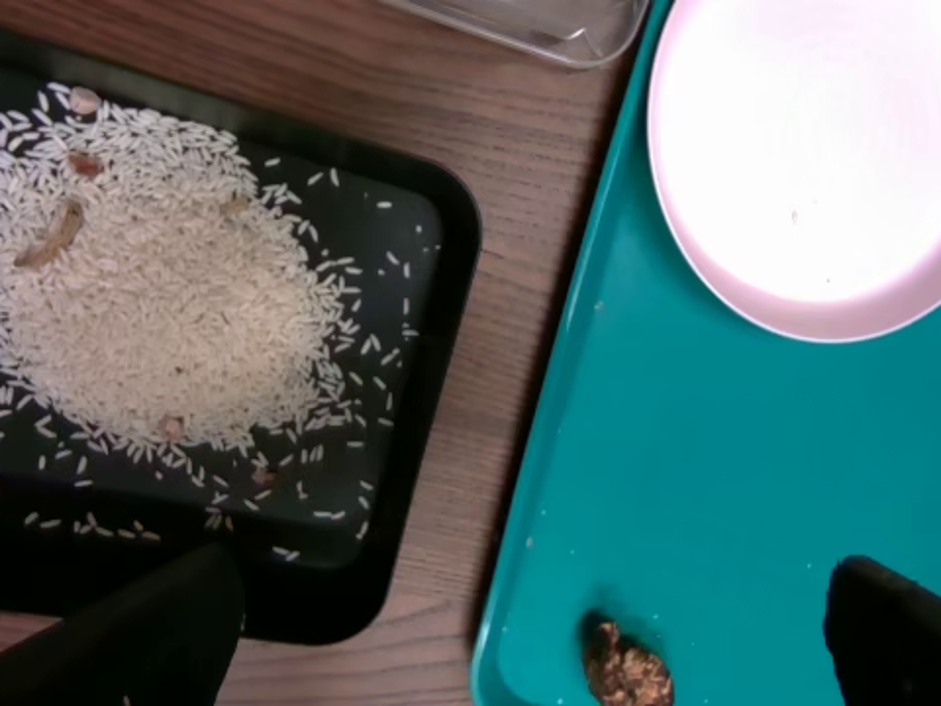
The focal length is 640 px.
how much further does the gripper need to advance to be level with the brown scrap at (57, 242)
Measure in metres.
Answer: 0.15 m.
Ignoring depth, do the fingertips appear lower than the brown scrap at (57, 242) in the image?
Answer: Yes.
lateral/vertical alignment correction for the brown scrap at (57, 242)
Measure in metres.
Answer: 0.17 m to the left, 0.01 m up.
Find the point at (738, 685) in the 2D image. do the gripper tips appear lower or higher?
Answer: Higher.
